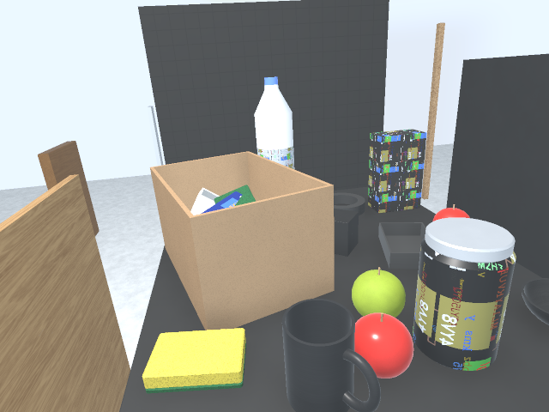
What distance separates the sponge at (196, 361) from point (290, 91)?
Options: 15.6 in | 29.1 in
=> 29.1 in
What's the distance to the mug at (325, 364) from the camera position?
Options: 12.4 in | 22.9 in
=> 12.4 in
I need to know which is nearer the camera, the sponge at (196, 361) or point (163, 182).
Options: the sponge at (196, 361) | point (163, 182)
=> the sponge at (196, 361)
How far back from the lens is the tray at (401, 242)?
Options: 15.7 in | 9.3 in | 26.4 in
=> 26.4 in
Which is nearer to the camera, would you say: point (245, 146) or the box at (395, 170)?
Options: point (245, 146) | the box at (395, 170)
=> the box at (395, 170)
